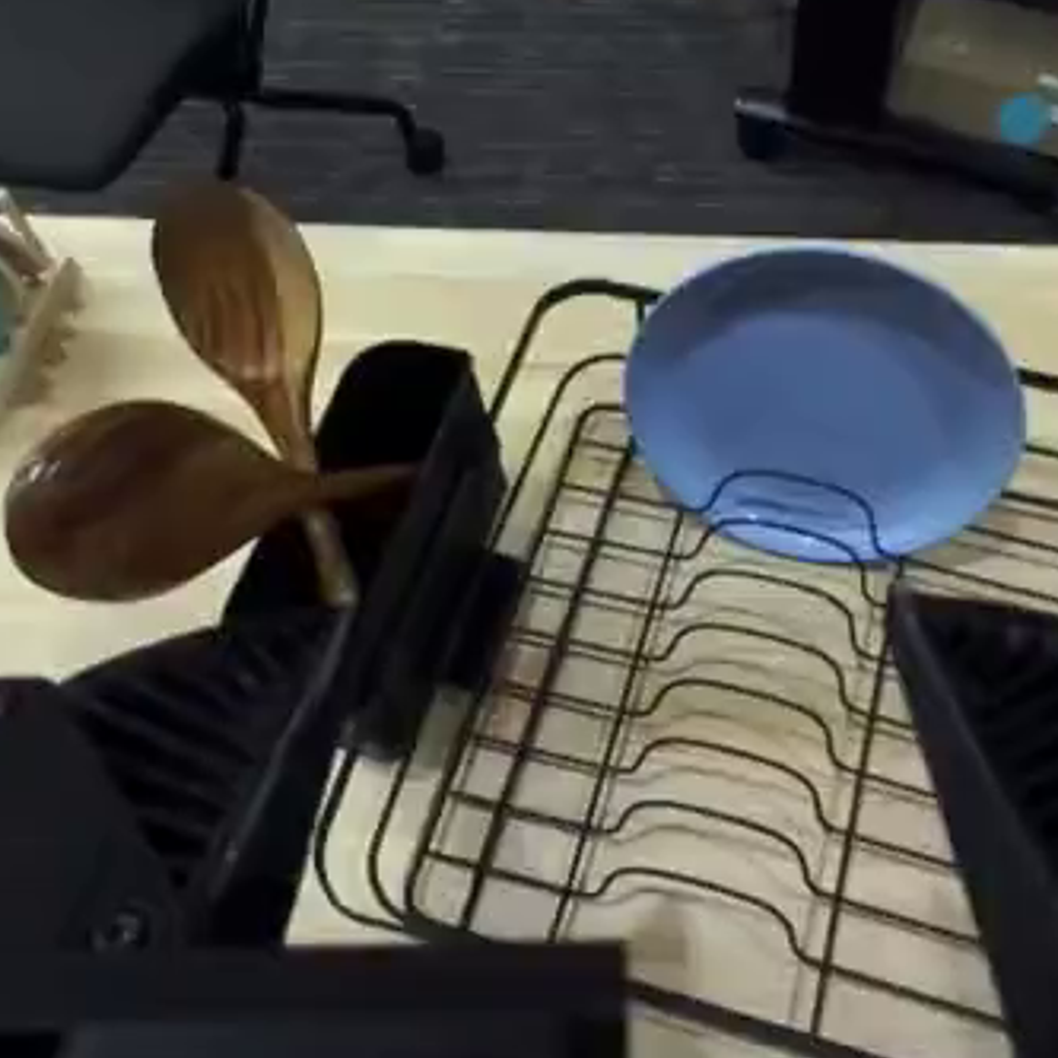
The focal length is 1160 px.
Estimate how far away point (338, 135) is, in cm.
207.1
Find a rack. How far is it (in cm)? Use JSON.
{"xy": [662, 795], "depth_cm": 52.2}
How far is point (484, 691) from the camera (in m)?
0.538
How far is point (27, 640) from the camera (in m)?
0.575
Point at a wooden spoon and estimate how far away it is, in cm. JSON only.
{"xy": [144, 490], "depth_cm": 35.8}
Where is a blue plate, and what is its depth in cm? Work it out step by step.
Position in the image: (824, 395)
Opposite edges: (627, 405), (1021, 405)
Size in pixels = 1021 − 627 = 394 px
Actual size ≈ 17.4 cm
Depth = focal length × actual size ÷ size in pixels = 1160 × 17.4 ÷ 394 = 51.2 cm
